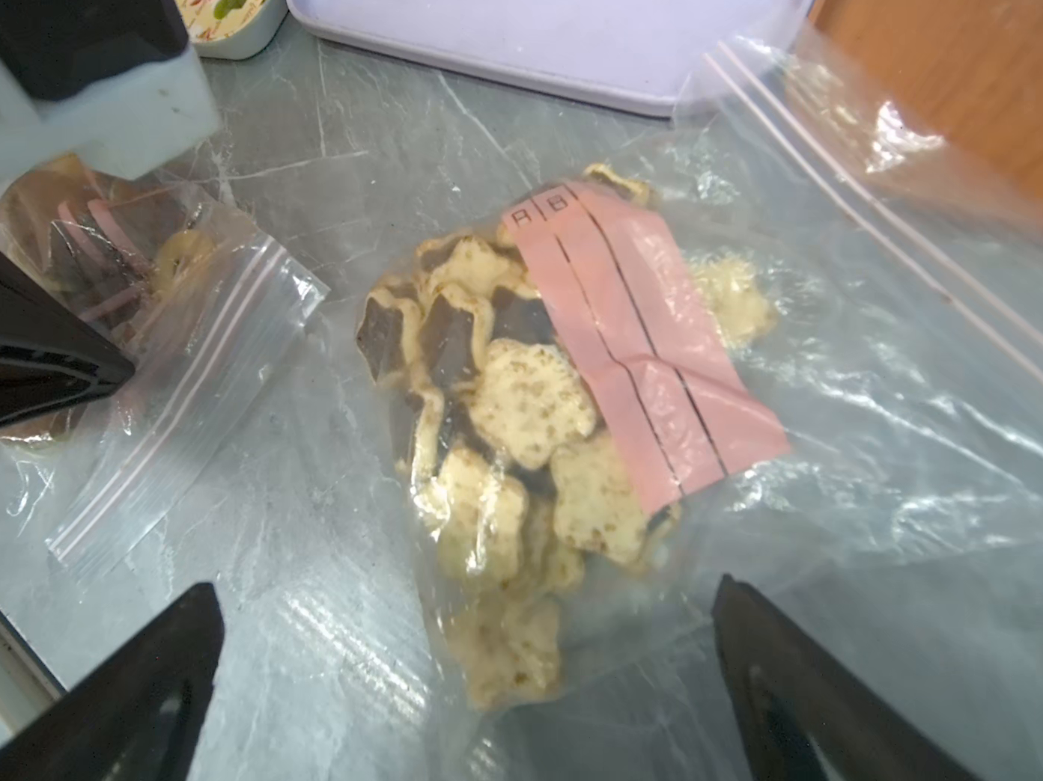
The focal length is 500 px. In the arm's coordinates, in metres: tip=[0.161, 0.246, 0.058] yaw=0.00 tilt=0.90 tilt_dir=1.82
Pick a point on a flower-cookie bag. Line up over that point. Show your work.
Flower-cookie bag: pixel (535, 399)
Where the gripper would land: (506, 598)
Offset right in the image ≈ 0.011 m
Offset up in the image ≈ 0.043 m
Image right, in the arm's axes = (cos(yaw), sin(yaw)) = (cos(0.00), sin(0.00)) = (1.000, 0.000)
Image up, in the arm's axes = (-sin(yaw), cos(yaw)) = (0.000, 1.000)
Move = offset right × image right + offset up × image up = 0.011 × (1.000, 0.000) + 0.043 × (0.000, 1.000) = (0.011, 0.043) m
Goal = tip + move = (0.161, 0.246) + (0.011, 0.043) = (0.172, 0.289) m
Distance to move = √(0.011² + 0.043²) = 0.044 m
Lined up before the move (within 0.02 m)? 0.044 ≥ 0.02, so no
